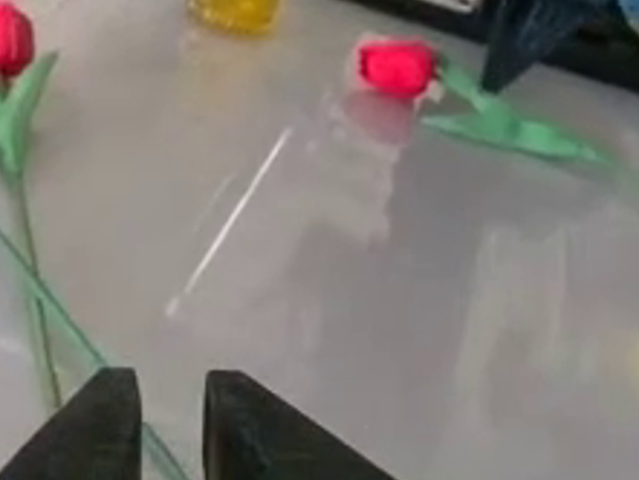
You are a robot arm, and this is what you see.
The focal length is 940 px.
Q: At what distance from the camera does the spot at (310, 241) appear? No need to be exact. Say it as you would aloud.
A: eighteen inches
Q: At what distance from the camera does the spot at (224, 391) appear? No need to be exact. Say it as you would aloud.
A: four inches
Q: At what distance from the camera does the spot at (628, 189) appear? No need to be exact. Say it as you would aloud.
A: twenty-four inches
